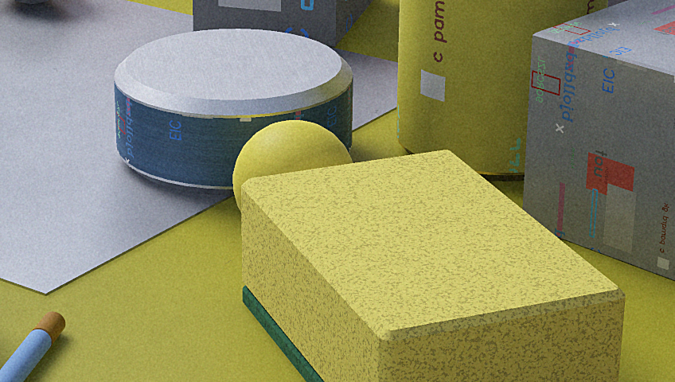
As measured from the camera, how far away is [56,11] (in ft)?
2.657

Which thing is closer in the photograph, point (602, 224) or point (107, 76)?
point (602, 224)

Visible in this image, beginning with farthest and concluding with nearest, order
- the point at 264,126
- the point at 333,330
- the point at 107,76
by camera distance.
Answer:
the point at 107,76 > the point at 264,126 > the point at 333,330

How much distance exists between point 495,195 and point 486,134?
106 millimetres

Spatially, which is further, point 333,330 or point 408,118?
point 408,118

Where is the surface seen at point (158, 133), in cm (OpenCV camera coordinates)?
(-6.1, -2.0, 61.5)

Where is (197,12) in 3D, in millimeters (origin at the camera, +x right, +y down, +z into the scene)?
(-61, -77, 777)

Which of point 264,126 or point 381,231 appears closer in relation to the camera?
point 381,231

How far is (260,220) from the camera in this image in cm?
51.9

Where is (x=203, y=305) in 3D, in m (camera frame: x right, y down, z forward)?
(-0.041, 0.035, 0.546)

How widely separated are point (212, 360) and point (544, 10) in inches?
7.08

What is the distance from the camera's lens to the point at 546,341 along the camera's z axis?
18.20 inches

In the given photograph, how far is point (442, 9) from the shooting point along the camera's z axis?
0.617m

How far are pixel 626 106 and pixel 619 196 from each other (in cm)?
3.0

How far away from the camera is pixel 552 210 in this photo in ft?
1.940

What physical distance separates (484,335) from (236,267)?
13.6 cm

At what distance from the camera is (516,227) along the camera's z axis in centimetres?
50.2

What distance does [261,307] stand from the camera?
20.96 inches

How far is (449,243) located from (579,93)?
10.1cm

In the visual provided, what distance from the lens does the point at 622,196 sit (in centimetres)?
56.9

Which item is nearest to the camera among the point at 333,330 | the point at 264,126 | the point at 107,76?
the point at 333,330

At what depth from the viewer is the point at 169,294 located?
553mm

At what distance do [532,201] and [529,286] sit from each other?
0.131 meters
